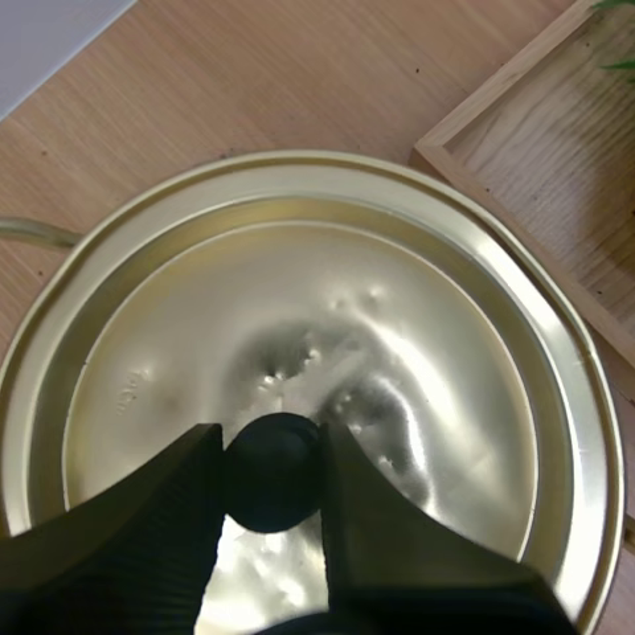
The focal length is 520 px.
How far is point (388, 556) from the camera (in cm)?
6.3
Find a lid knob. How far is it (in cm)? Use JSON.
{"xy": [273, 470], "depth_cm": 11.7}
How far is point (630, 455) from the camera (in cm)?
20.3
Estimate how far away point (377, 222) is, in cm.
14.6
